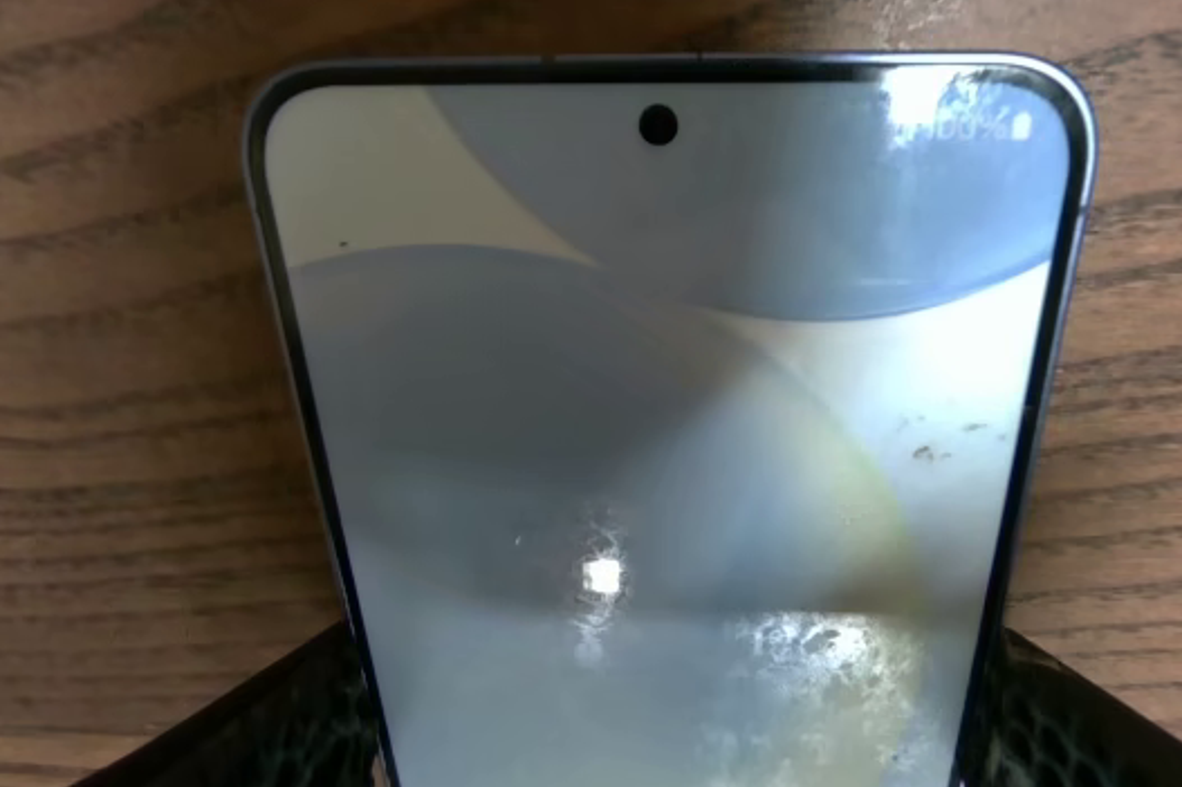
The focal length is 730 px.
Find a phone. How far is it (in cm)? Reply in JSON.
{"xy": [669, 281], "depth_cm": 6.6}
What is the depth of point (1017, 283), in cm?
6.5
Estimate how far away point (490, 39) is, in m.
0.069
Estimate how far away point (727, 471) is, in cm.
7.4
